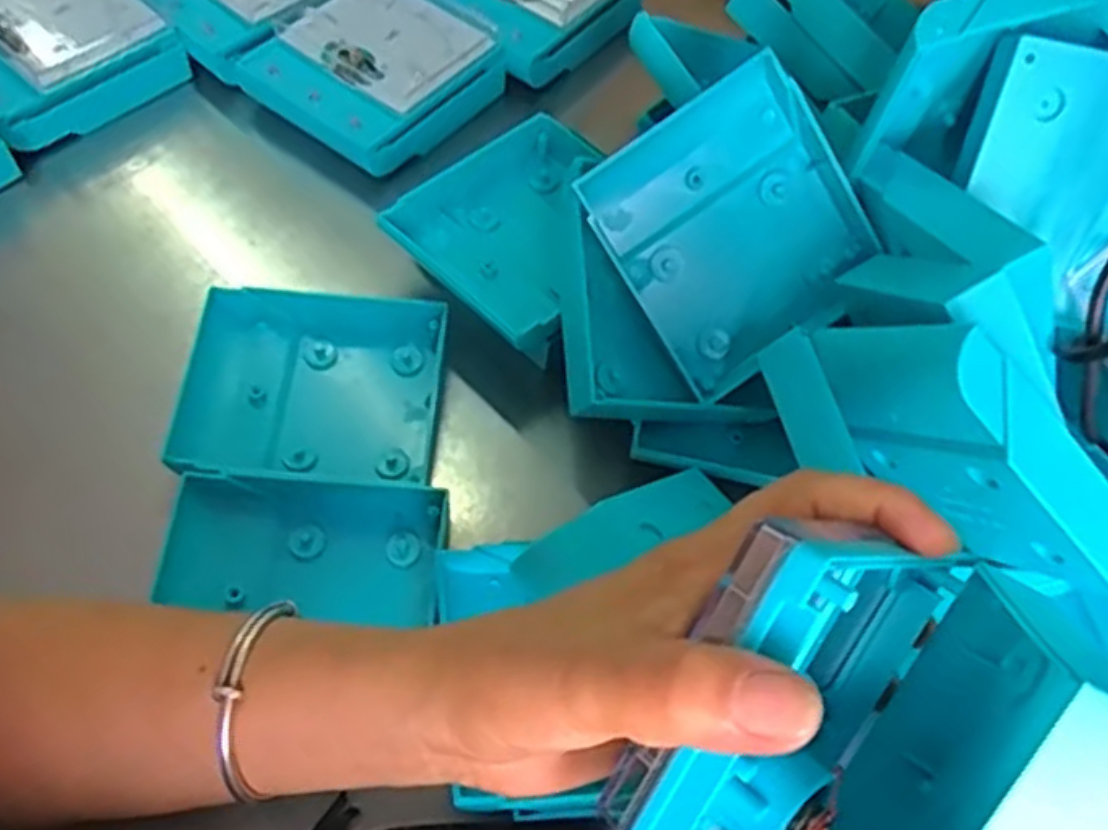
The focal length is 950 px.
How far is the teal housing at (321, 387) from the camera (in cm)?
44.7
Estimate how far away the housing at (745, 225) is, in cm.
42.2
